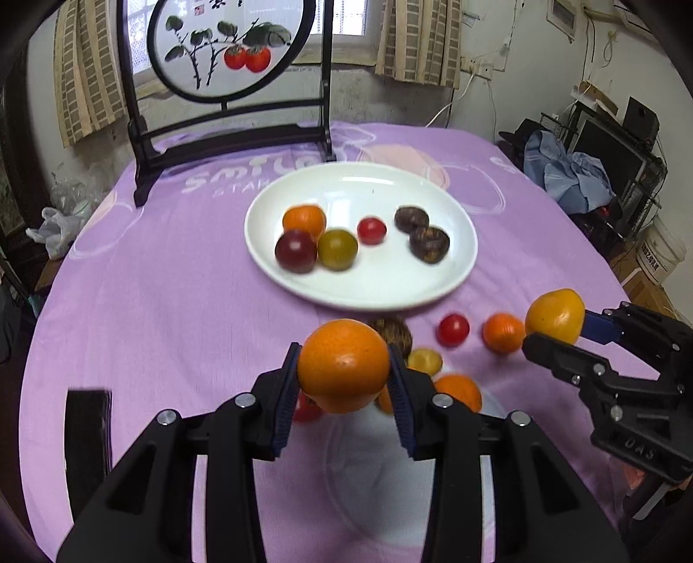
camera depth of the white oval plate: 22 cm
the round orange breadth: 4 cm
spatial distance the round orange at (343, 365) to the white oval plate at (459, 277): 17 cm
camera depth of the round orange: 9 cm
